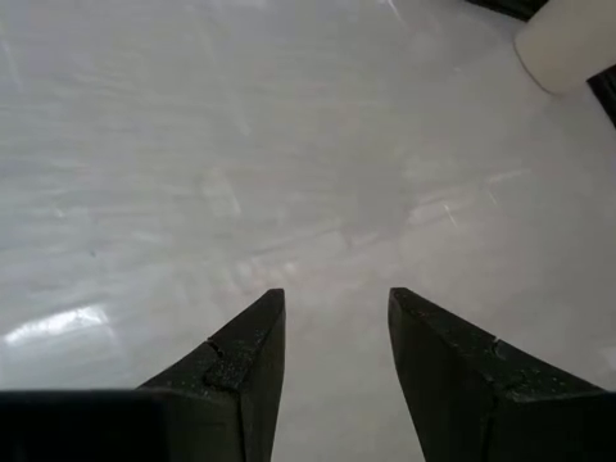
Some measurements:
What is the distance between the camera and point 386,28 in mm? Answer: 361 mm.
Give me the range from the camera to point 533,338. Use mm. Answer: 306 mm.
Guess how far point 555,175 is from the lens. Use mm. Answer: 443 mm.
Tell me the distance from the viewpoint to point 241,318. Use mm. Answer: 84 mm.
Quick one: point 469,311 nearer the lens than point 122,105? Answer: No.
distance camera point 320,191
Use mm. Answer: 239 mm.
